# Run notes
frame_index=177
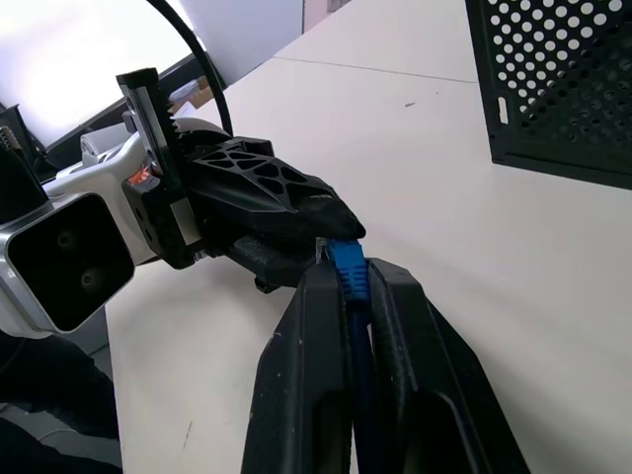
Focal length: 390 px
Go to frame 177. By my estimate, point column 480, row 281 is 20.6 centimeters from the camera.
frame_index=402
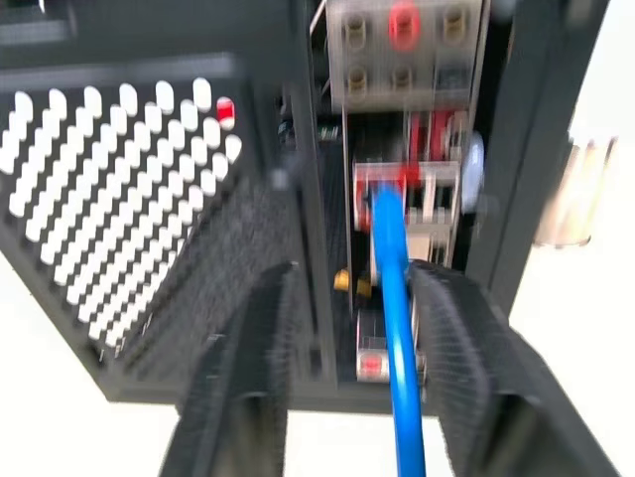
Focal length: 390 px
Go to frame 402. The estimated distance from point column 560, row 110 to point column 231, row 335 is 10.3 centimeters.
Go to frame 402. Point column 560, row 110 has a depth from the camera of 10.5 centimeters.
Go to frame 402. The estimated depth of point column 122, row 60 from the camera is 10.6 centimeters.
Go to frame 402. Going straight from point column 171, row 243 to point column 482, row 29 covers 11.7 centimeters.
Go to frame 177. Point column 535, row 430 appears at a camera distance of 15.1 centimeters.
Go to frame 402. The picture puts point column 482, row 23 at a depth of 9.6 centimeters.
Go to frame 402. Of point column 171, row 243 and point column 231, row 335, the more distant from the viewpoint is point column 171, row 243.
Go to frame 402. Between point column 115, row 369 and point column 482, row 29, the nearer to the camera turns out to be point column 482, row 29.
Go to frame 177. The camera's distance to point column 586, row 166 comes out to 21.8 centimeters.
